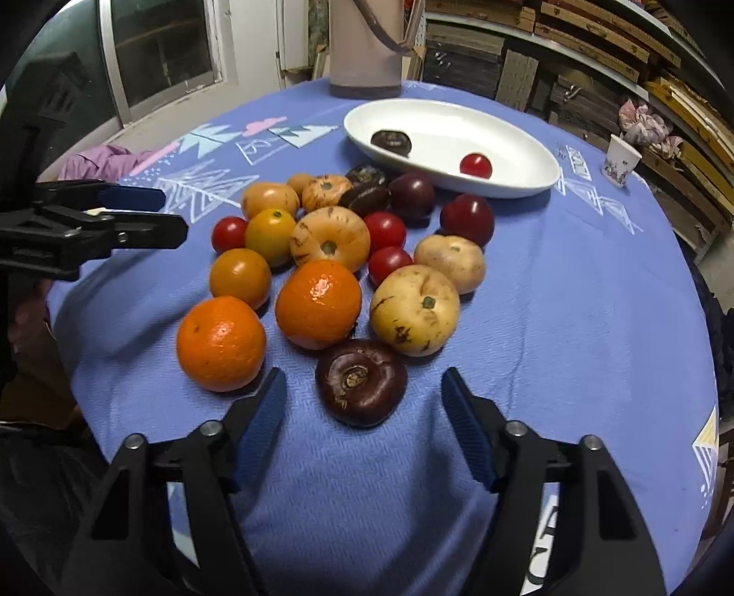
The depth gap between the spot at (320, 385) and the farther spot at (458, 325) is 4 cm.
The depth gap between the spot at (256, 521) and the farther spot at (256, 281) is 5 cm.
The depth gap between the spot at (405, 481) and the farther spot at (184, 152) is 21 cm.
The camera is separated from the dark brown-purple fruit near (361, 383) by 12 cm.
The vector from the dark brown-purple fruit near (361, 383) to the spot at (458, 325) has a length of 7 cm.
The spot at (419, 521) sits 10 cm from the camera.
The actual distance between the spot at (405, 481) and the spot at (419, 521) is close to 2 cm.
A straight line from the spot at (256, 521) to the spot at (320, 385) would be 8 cm long.
